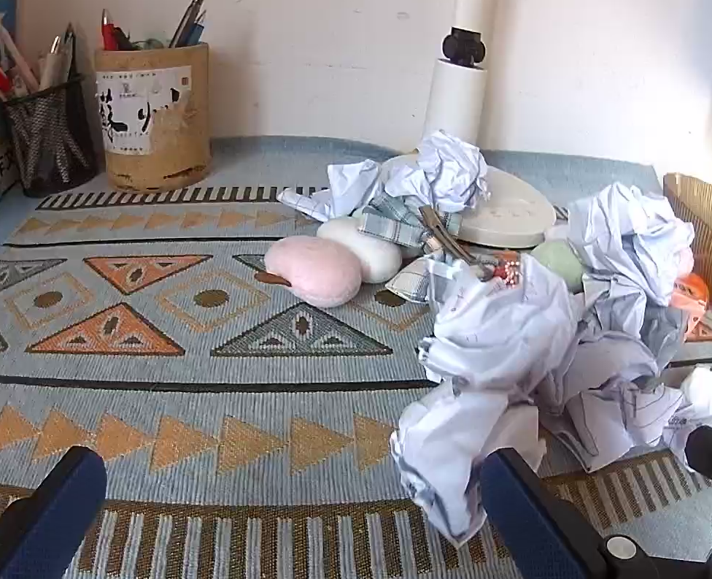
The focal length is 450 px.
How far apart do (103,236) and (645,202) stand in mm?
329

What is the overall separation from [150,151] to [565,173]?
1.417 feet

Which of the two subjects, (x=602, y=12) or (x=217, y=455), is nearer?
(x=217, y=455)

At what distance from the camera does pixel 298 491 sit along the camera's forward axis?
151 millimetres

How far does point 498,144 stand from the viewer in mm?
460

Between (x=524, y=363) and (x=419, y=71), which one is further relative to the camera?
(x=419, y=71)

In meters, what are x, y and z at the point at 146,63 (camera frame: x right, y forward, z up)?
(-0.147, 0.276, 0.172)

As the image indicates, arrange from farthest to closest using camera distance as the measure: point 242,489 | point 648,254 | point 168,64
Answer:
point 168,64 → point 648,254 → point 242,489

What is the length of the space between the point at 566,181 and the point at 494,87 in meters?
0.135

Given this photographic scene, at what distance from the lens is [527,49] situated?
1.309 feet

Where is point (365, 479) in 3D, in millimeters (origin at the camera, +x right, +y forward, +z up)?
(5, 159, -71)

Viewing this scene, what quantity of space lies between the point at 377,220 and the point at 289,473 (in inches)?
5.77

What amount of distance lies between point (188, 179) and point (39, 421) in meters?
0.248

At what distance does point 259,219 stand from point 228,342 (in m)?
0.130

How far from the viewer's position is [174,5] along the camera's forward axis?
32.6 centimetres

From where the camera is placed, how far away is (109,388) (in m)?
0.174

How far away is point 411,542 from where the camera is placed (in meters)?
0.140

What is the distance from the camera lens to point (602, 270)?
0.649 ft

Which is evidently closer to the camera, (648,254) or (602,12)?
(648,254)

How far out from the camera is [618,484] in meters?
0.166

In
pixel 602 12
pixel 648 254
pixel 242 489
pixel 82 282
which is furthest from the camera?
pixel 602 12

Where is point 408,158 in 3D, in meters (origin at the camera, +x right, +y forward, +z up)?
(0.051, 0.404, 0.122)

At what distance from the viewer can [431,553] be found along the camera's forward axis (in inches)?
5.38
